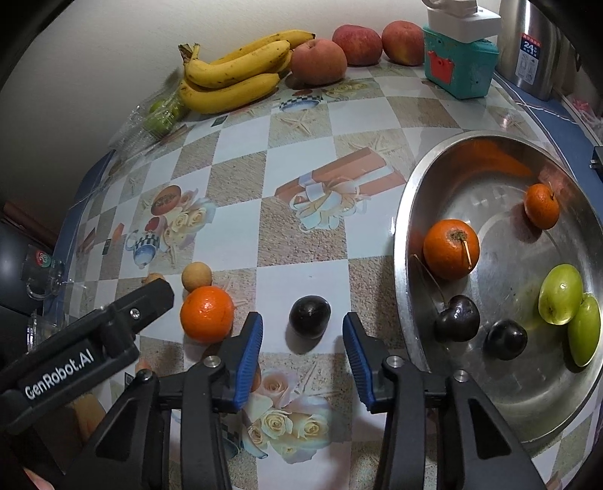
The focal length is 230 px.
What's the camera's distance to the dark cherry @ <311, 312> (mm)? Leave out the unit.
126
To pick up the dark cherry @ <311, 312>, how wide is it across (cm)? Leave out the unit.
2.3
